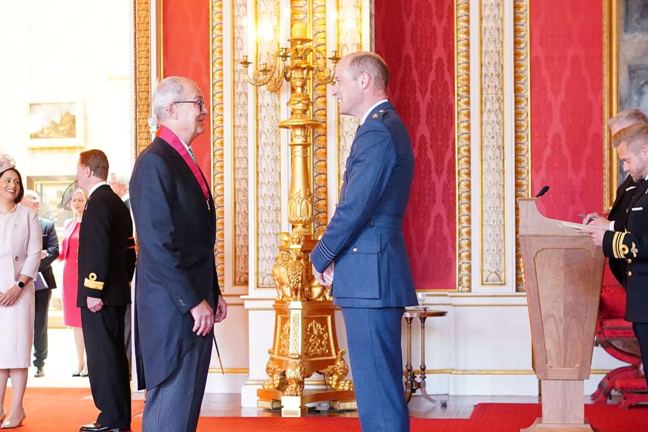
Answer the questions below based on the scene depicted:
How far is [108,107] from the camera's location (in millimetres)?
13192

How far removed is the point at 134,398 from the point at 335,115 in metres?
2.56

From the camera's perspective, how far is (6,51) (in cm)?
1346

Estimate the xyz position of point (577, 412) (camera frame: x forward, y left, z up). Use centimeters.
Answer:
(513, -130, -100)

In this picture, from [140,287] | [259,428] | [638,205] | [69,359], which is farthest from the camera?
[69,359]

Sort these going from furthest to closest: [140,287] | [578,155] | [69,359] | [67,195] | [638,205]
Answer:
[67,195], [69,359], [578,155], [638,205], [140,287]

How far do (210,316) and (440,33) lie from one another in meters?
4.62

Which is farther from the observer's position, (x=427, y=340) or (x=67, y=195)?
(x=67, y=195)

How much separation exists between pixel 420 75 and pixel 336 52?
3.10 feet

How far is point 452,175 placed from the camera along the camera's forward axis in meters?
7.63

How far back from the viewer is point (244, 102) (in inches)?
300

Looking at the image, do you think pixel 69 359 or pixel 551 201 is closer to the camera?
pixel 551 201

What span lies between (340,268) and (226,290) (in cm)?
430

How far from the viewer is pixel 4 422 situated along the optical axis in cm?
603

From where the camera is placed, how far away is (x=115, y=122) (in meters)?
13.1

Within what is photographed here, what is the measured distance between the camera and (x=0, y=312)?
5.93 meters

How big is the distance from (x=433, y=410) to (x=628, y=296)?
242 centimetres

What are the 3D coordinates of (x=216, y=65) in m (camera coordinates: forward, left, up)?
(7.74, 0.82, 1.14)

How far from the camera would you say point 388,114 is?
352cm

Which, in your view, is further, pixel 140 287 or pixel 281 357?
pixel 281 357

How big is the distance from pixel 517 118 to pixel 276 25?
1.91 meters

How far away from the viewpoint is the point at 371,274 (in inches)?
135

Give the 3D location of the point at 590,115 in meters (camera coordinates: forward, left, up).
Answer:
(7.46, -1.96, 0.74)
